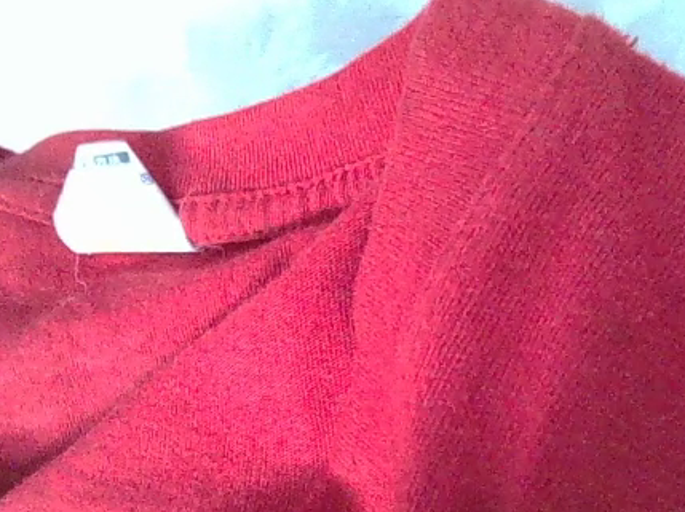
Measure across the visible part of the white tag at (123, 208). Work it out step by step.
Real span ≈ 2.2 cm
Edge pixels: (123, 142), (124, 252)
Span in the image = √((124 − 123)² + (252 − 142)²) = 110 px
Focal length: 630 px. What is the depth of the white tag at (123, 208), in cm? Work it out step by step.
Depth = focal length × real span ÷ span in the image = 630 × 2.2 ÷ 110 = 12.6 cm
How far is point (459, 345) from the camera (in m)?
0.071
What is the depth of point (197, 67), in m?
0.320
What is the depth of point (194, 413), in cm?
11.6
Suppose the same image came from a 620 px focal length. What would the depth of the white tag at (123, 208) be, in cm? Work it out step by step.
Depth = focal length × real span ÷ span in the image = 620 × 2.2 ÷ 110 = 12.4 cm
